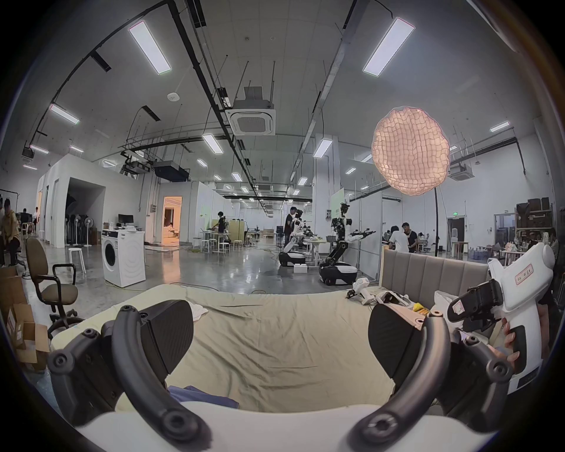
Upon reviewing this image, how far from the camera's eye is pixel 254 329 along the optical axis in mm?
718

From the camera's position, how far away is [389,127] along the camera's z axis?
1.175 meters

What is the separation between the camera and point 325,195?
21.194 ft

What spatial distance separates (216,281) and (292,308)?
228.1 centimetres

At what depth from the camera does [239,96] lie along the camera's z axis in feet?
13.959

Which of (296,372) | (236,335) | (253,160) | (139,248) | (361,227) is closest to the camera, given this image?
(296,372)

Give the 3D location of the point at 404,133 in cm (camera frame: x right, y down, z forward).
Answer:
(108.6, -83.3, 108.0)

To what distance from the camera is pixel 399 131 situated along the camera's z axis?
1.106 m

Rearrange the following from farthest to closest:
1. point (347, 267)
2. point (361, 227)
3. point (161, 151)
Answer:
point (161, 151), point (361, 227), point (347, 267)

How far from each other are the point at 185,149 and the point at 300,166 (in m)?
5.532

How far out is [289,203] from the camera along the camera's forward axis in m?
7.782

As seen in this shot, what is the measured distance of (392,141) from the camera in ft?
4.022

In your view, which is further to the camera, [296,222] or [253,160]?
[253,160]

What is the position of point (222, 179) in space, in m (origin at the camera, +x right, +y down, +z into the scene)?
(-2.951, -2.329, 7.671)

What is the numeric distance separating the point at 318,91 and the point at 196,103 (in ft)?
13.073

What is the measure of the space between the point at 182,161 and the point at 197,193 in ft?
6.180

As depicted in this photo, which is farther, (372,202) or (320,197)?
(320,197)

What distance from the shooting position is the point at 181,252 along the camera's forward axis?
5300 mm

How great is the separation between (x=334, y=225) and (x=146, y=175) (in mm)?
7894

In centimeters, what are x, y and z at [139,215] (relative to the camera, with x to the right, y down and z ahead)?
(-624.9, -48.4, 551.6)

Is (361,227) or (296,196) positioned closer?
(361,227)

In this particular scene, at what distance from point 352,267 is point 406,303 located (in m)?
2.261

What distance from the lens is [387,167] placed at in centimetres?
141.3
